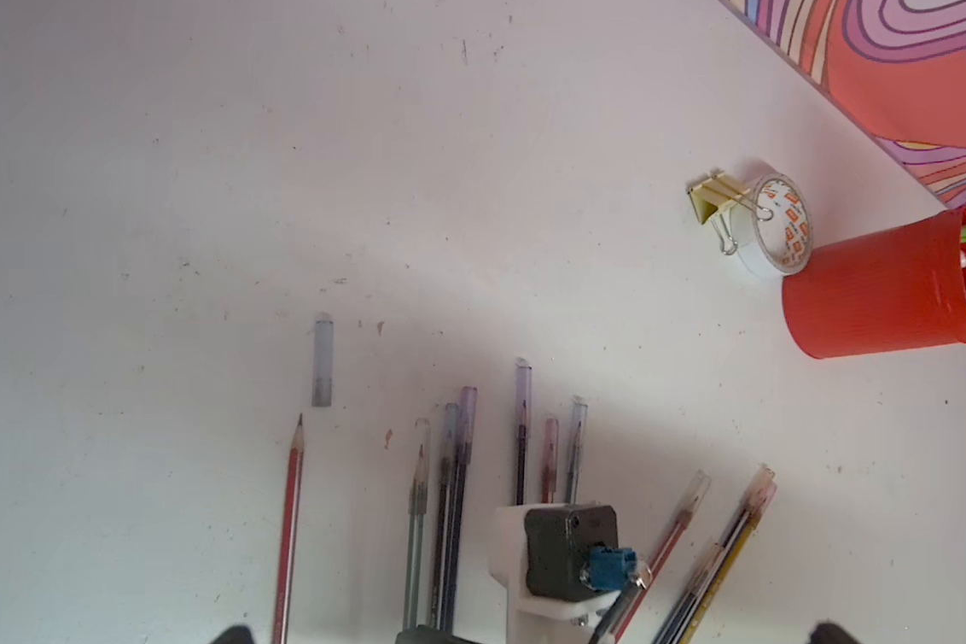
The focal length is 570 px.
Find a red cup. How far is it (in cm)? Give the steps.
Position in the image: (882, 292)
Edge pixels: (883, 231), (912, 347)
Size in the image = sqrt((912 - 883)**2 + (347 - 231)**2) = 120 px
True size ~ 9.7 cm
Depth = focal length * true size / size in the image = 570 * 9.7 / 120 = 46.1 cm
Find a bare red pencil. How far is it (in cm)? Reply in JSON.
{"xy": [297, 448], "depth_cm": 31.8}
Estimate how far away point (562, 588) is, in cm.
21.5
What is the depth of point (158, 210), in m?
0.301
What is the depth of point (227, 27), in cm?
32.9
